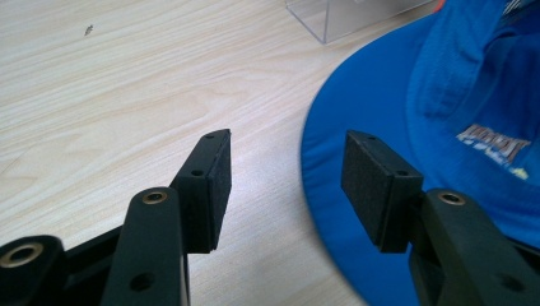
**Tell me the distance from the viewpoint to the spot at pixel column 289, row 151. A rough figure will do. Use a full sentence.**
The spot at pixel column 289, row 151 is at a depth of 7 inches.

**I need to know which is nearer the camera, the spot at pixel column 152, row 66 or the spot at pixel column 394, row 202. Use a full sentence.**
Between the spot at pixel column 152, row 66 and the spot at pixel column 394, row 202, the one that comes first in depth is the spot at pixel column 394, row 202.

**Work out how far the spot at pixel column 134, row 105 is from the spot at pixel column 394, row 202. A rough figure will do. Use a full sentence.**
Measured point to point, the spot at pixel column 134, row 105 and the spot at pixel column 394, row 202 are 7 inches apart.

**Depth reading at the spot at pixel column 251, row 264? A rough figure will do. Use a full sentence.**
The picture puts the spot at pixel column 251, row 264 at a depth of 6 inches.

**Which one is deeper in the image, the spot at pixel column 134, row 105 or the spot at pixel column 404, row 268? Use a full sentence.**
Comparing the spot at pixel column 134, row 105 and the spot at pixel column 404, row 268, the more distant object is the spot at pixel column 134, row 105.

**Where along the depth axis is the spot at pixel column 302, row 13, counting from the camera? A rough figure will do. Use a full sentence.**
Along the camera's viewing axis, the spot at pixel column 302, row 13 is 10 inches out.

